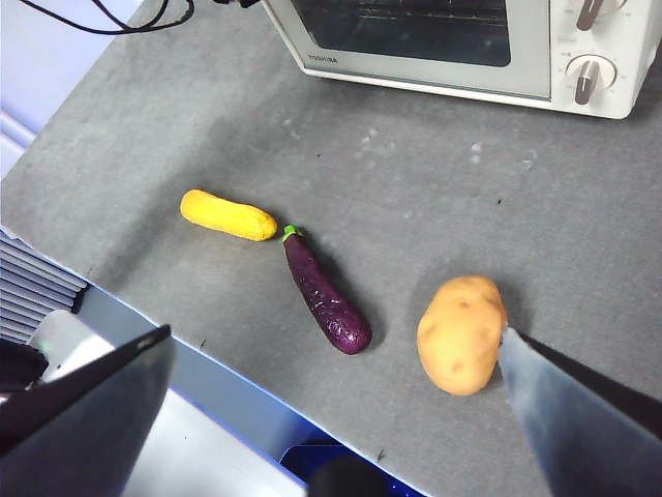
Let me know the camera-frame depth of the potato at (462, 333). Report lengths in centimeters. roughly 34.3 centimeters
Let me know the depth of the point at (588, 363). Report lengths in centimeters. roughly 35.7 centimeters
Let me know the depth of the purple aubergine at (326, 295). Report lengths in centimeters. roughly 42.2 centimeters
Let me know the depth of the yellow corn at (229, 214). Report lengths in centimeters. roughly 51.6 centimeters
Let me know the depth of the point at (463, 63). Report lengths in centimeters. roughly 43.9 centimeters
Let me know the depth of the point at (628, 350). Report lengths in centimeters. roughly 35.0 centimeters
